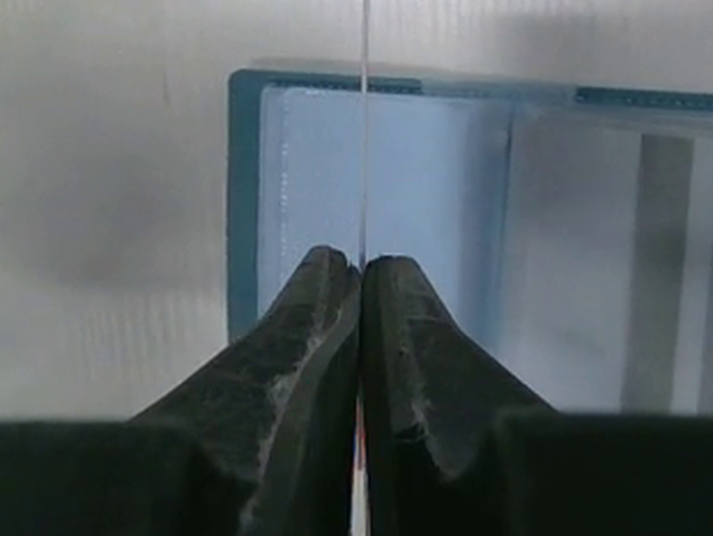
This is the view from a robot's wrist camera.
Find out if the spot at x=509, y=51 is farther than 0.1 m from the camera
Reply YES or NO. YES.
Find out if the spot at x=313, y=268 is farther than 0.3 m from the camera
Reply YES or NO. NO.
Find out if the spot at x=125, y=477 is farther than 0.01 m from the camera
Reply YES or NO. YES.
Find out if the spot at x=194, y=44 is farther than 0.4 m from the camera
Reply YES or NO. NO.
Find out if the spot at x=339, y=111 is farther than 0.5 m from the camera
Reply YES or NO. NO.
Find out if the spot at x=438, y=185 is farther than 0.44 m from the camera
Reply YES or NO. NO.
